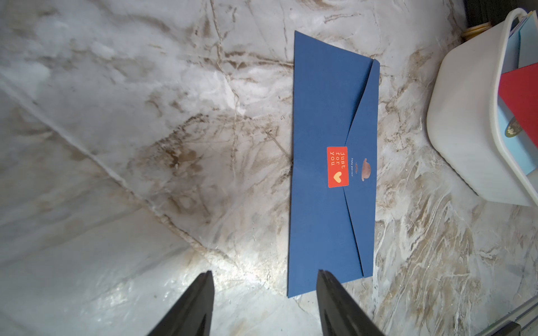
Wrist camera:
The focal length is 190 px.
which way in the cam pic up or down so the jaws face the orange sticker -> Go up.
What is the current distance between the fingertips and the navy envelope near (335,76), in inches? Roughly is fine. -> The gap is 7 inches.
Operator check: the orange sticker left or right of TCP? -> It's right for the orange sticker.
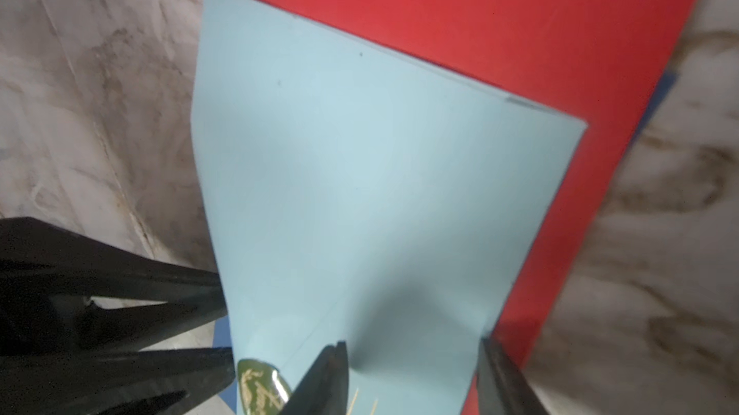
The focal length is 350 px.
which way in the cam pic up or down so the jaws face the thin light blue paper envelope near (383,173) -> Go up.
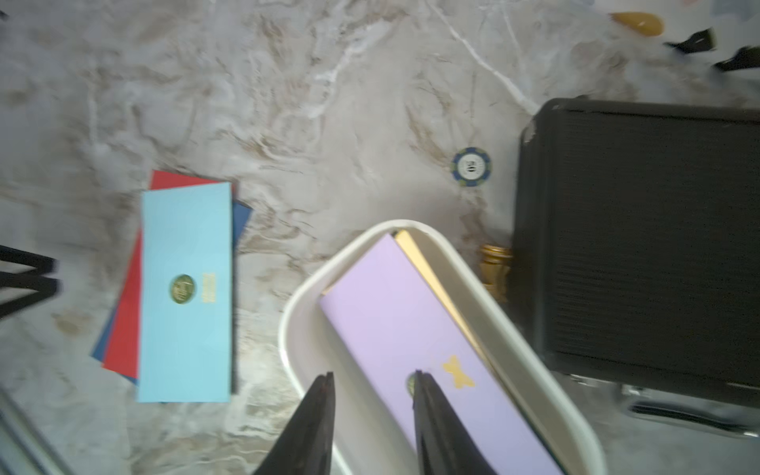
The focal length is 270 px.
which way in the cam pic up or down so the jaws face the blue-and-green round chip -> Go up.
